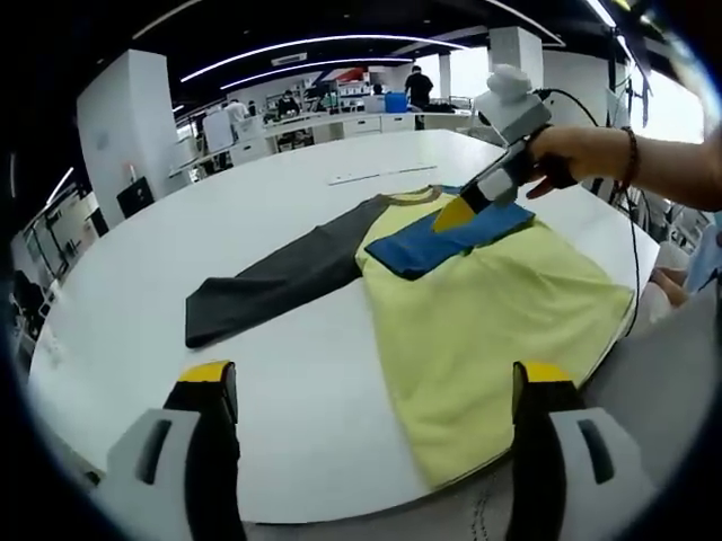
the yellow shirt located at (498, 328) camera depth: 21.1 cm.
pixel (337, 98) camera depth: 448.0 cm.
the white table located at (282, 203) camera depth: 50.5 cm.
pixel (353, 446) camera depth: 14.4 cm.
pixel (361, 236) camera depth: 35.3 cm.
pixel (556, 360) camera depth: 16.8 cm.
